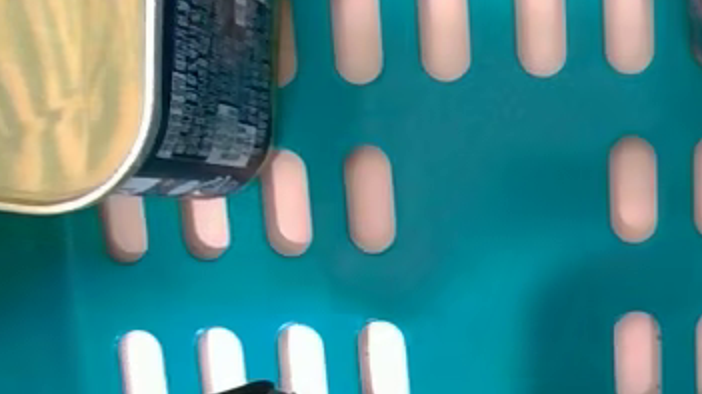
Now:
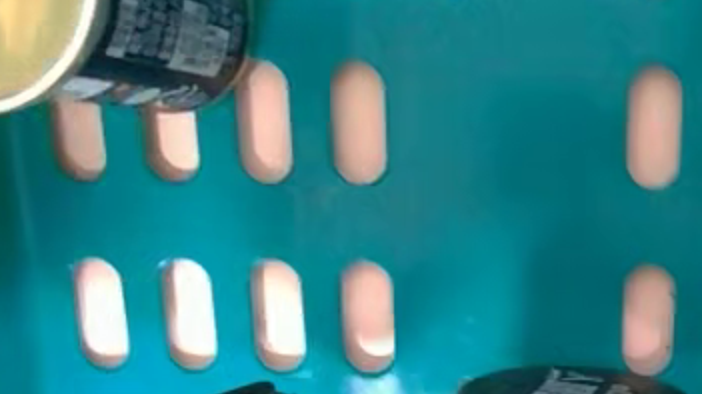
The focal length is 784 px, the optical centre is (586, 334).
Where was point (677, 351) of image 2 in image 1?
[666, 389]
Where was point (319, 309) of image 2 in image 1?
[339, 366]
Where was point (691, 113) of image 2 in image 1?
[665, 175]
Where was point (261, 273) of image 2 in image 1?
[286, 336]
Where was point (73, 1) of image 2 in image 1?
[132, 117]
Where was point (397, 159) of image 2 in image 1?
[405, 228]
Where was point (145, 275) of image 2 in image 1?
[183, 343]
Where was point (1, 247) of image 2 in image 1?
[55, 325]
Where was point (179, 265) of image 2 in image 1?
[213, 332]
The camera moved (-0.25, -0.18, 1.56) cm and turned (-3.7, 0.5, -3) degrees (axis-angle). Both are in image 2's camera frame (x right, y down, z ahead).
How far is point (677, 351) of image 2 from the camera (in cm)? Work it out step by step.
Same point in image 1: (666, 389)
Lens distortion: small
With the camera's turn undone = (666, 389) rotated by (3.7, -0.5, 3) degrees = (657, 342)
Disparity in x = 657 - 677 = -20 px
Pixels from centre = 657 - 586 = 71 px
Depth = (focal length * move right - pixels from centre * move ahead) / disparity = (784 * (-0.25) - 71 * 1.56) / (-20) = (-196 - 110.76) / (-20) = -306.76 / (-20) = 15.3 cm
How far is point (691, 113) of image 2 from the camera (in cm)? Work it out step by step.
Same point in image 1: (665, 175)
Lens distortion: small
With the camera's turn undone = (665, 175) rotated by (3.7, -0.5, 3) degrees = (669, 126)
Disparity in x = 669 - 691 = -22 px
Pixels from centre = 669 - 586 = 83 px
Depth = (focal length * move right - pixels from centre * move ahead) / disparity = (784 * (-0.25) - 83 * 1.56) / (-22) = (-196 - 129.48) / (-22) = -325.48 / (-22) = 14.8 cm
